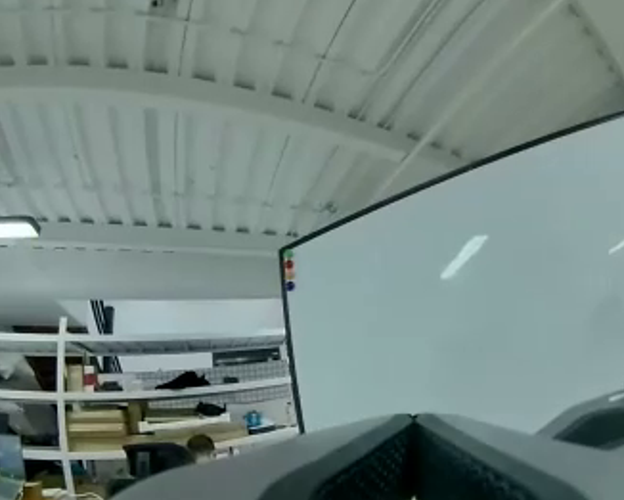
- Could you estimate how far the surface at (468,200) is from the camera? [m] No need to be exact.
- 0.60 meters
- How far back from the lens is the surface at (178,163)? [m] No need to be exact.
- 2.03 meters
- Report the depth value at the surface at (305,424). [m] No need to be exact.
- 0.70 meters
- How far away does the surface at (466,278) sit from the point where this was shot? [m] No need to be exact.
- 0.55 meters
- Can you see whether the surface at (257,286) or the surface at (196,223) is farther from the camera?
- the surface at (257,286)
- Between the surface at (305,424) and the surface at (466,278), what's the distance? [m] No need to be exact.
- 0.55 meters
